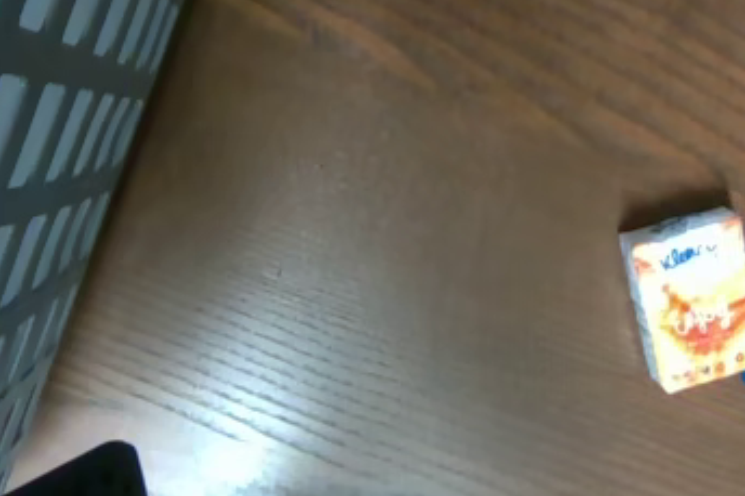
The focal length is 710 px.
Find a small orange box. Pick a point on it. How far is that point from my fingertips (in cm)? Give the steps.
Where the fingertips would meet: pixel (468, 484), depth ≈ 9.5 cm
Small orange box: pixel (683, 254), depth ≈ 31.1 cm
Forward = object depth − fingertip depth = 31.1 − 9.5 = 21.6 cm
Right of the fingertips ≈ 9.3 cm
Down from the fingertips ≈ -2.5 cm
Straight-line distance = √(forward² + right² + down²) = √(21.6² + 9.3² + (-2.5)²) = 23.6 cm
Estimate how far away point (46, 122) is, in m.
0.190
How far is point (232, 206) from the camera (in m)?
0.312
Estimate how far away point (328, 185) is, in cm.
31.6
